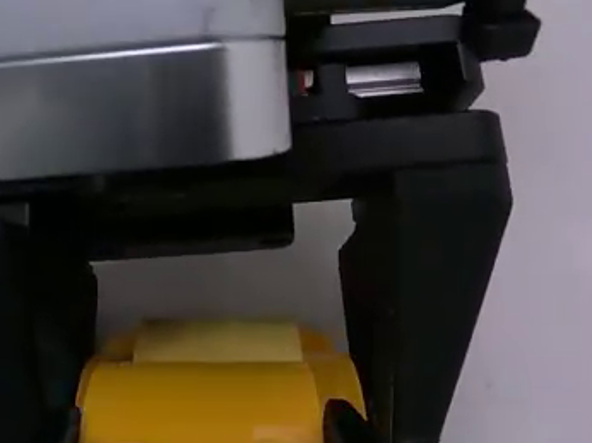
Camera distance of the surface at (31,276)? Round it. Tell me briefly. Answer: About 11 cm from the camera.
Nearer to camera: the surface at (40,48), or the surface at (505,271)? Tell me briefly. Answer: Closer: the surface at (40,48)
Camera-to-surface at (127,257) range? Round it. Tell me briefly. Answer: Roughly 15 cm.
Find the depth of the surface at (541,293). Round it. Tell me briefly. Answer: Looks like 19 cm.
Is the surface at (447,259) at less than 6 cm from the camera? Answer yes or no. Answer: no
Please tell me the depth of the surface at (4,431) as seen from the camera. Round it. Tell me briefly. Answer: The depth is 11 cm.
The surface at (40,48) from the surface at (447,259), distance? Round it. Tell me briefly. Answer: Around 7 cm.
